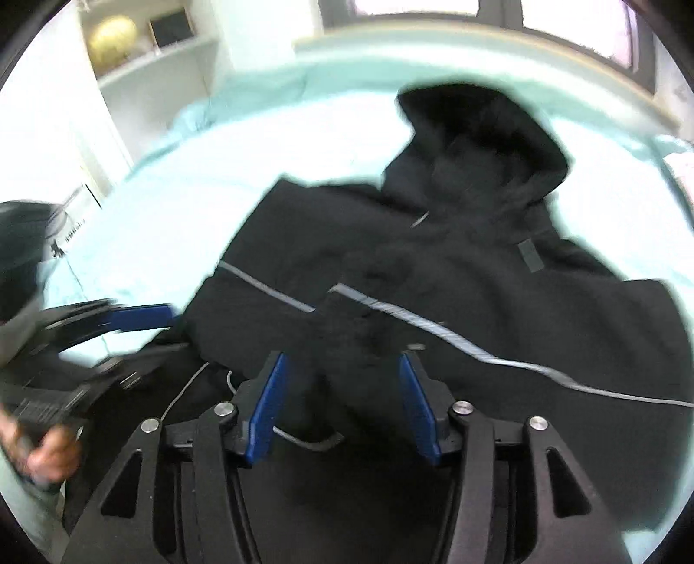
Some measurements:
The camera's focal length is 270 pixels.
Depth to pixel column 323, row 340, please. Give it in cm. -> 18.7cm
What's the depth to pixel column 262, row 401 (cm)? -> 8.1cm
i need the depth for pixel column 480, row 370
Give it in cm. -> 15.2cm
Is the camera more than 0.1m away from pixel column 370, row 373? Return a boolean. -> true
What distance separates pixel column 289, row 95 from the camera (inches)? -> 25.4in
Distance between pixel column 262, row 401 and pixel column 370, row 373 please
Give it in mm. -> 96mm
